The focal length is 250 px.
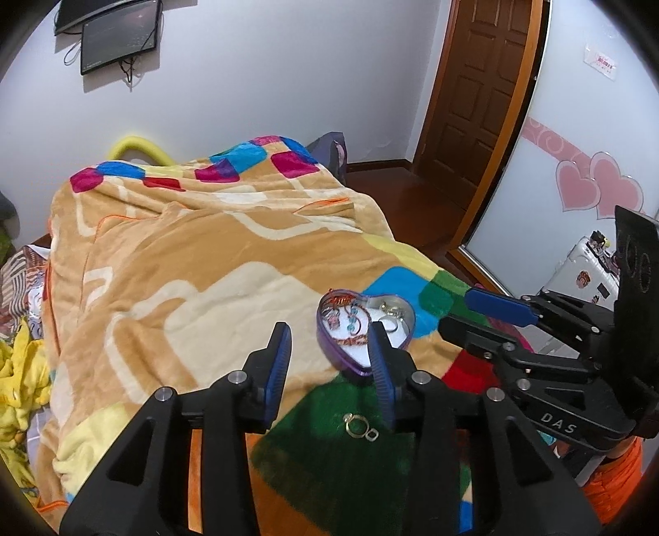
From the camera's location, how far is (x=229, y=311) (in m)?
0.265

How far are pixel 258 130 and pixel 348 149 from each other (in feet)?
2.333

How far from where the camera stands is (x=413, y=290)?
1.037 feet

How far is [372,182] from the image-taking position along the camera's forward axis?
5.902 ft

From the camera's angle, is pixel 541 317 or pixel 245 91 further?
pixel 245 91

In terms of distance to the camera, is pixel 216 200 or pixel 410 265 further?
pixel 216 200

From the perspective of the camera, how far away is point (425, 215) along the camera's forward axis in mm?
1576

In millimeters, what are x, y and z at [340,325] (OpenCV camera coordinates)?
(11, 60, 250)

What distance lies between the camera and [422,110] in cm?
169.1

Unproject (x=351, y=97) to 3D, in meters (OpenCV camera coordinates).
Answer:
(0.138, -1.088, 1.380)

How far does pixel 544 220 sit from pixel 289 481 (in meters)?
1.194

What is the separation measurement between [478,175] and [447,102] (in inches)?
24.06

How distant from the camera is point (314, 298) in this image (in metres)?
0.294

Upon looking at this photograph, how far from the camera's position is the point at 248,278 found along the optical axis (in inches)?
11.62

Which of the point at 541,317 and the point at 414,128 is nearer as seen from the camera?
the point at 541,317

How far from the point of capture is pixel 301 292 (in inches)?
11.70

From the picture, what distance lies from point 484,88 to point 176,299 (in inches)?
77.76

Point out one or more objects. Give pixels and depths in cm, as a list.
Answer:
- wooden door [482, 95]: 120.8 cm
- multicoloured fleece blanket [185, 268]: 27.5 cm
- purple heart-shaped tin [350, 363]: 20.8 cm
